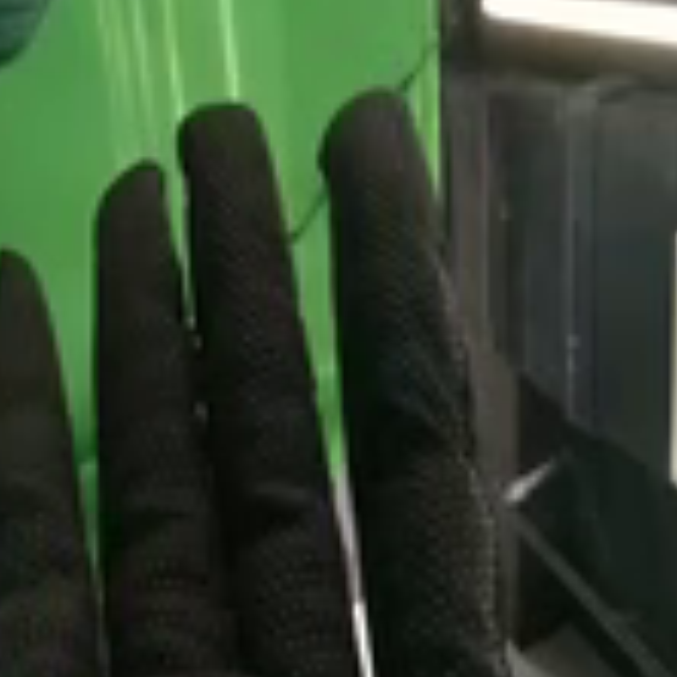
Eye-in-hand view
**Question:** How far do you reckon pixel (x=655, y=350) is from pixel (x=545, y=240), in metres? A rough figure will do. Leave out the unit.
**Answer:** 0.40

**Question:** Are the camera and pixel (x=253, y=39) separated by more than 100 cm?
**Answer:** Yep.

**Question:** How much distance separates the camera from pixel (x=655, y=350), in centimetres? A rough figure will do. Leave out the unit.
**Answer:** 218

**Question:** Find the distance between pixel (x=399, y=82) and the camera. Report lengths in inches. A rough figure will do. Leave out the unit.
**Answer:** 56

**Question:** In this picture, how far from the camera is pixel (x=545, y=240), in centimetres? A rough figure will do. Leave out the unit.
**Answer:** 244

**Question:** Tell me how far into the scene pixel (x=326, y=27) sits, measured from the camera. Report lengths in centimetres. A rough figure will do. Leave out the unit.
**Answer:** 136

